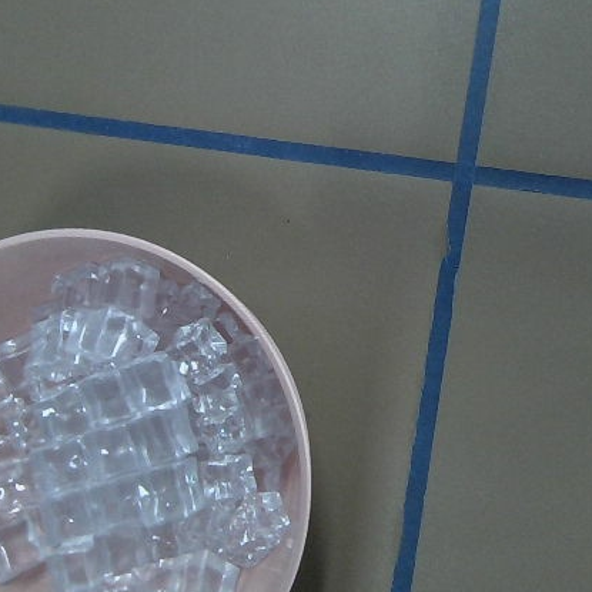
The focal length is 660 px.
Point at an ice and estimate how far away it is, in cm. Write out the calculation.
Pixel: (12, 549)
Opposite edges: (3, 522), (21, 573)
Span in the image = √((21 − 3)² + (573 − 522)²) = 54 px
Real span ≈ 2.6 cm
Distance = focal length × real span ÷ span in the image = 660 × 2.6 ÷ 54 = 31.8 cm
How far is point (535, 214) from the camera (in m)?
0.344
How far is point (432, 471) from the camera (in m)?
0.345
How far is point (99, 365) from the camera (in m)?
0.302
